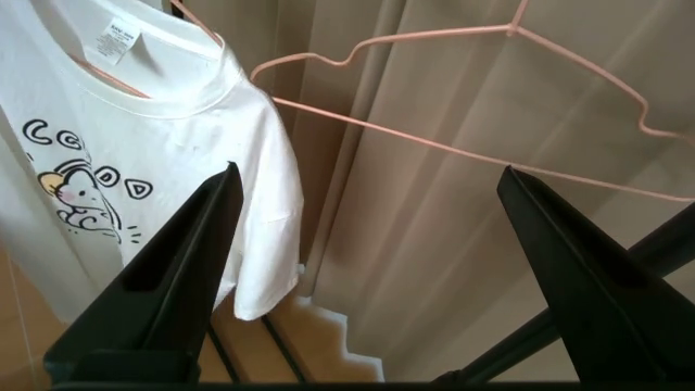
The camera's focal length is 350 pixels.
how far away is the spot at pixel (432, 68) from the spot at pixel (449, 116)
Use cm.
8.5 cm
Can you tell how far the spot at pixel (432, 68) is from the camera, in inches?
23.1 in
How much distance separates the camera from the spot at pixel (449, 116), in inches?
23.6 in
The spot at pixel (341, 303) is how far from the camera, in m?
1.202 m
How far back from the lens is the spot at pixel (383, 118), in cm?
68.7 cm
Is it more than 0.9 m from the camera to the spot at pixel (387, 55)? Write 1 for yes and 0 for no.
0
